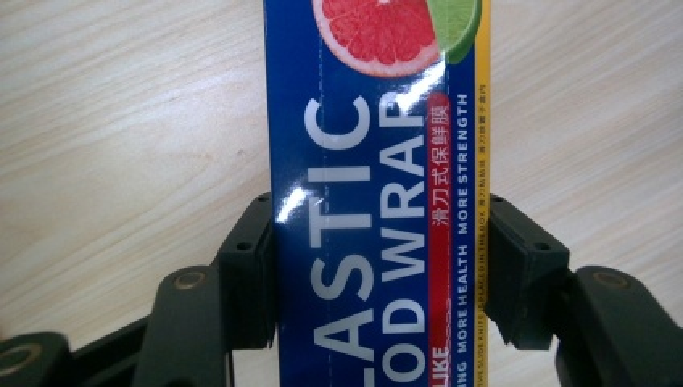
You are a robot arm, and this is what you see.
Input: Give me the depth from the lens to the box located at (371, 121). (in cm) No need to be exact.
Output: The camera sees the box located at (371, 121) at a depth of 8 centimetres.
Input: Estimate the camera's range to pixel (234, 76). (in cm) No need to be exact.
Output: The image puts pixel (234, 76) at a depth of 15 centimetres.
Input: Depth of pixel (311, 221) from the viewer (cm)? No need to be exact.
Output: Seen from the camera, pixel (311, 221) lies at a depth of 8 centimetres.
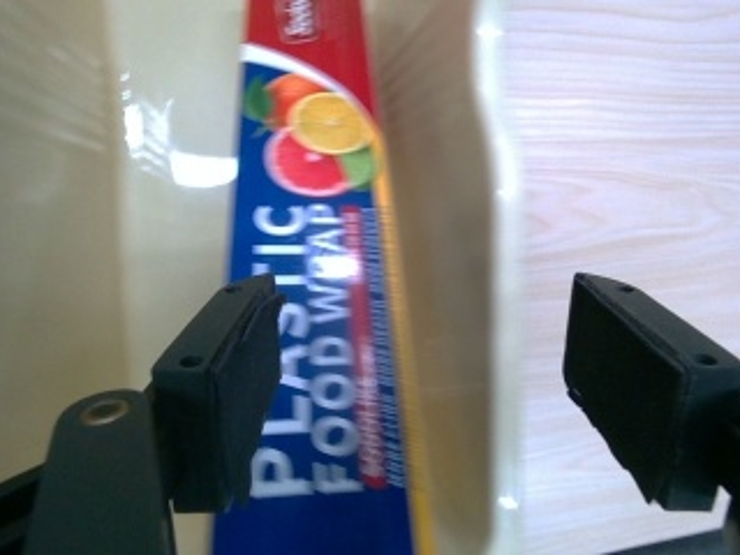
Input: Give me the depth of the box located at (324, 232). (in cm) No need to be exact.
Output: The camera sees the box located at (324, 232) at a depth of 15 centimetres.
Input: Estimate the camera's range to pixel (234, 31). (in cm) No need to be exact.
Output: The image puts pixel (234, 31) at a depth of 26 centimetres.
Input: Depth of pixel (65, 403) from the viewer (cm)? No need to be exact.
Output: Seen from the camera, pixel (65, 403) lies at a depth of 20 centimetres.
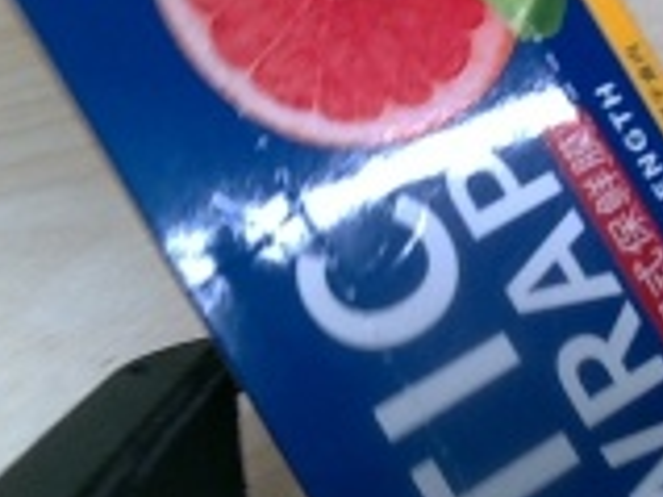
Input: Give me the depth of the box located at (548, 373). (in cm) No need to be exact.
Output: The camera sees the box located at (548, 373) at a depth of 9 centimetres.
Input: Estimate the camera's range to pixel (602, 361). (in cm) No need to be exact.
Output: The image puts pixel (602, 361) at a depth of 9 centimetres.
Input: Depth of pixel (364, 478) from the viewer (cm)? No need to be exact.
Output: Seen from the camera, pixel (364, 478) lies at a depth of 8 centimetres.
